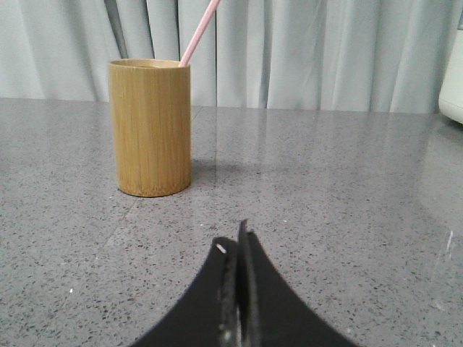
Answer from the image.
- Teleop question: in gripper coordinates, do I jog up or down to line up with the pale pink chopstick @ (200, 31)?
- up
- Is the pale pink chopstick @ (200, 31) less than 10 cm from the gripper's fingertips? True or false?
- false
